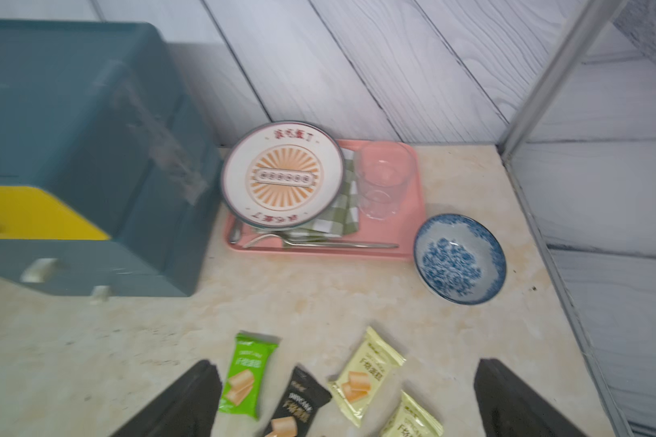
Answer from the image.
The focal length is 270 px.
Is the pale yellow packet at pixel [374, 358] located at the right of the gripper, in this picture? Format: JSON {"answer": true}
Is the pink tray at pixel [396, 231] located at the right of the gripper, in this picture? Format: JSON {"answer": true}
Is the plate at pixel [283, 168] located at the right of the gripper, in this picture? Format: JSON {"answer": false}
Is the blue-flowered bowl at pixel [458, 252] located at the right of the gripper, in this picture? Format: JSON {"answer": true}
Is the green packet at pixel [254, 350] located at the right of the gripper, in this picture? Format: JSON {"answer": false}
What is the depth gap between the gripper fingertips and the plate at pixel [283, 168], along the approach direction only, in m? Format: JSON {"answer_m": 0.369}
